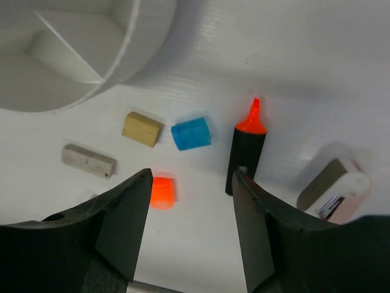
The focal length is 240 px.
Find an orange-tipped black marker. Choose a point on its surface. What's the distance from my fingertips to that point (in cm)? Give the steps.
Where the fingertips would meet: pixel (190, 175), depth ≈ 14.9 cm
Orange-tipped black marker: pixel (246, 155), depth ≈ 21.3 cm
Ahead = object depth − fingertip depth = 21.3 − 14.9 = 6.4 cm
Right of the fingertips ≈ 4.7 cm
Down from the fingertips ≈ -0.9 cm
Total distance = √(ahead² + right² + down²) = √(6.4² + 4.7² + (-0.9)²) = 8.0 cm
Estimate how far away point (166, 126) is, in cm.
22.7
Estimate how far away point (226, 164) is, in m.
0.235
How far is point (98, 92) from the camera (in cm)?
12.9
